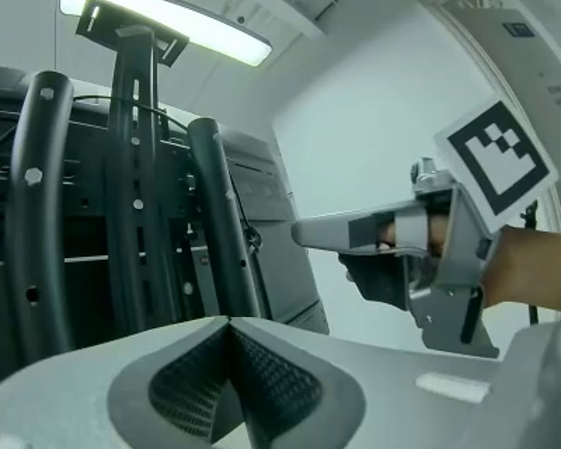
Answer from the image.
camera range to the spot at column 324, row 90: 1345 millimeters
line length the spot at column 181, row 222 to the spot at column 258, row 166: 393 millimeters
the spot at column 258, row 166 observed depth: 602 millimeters
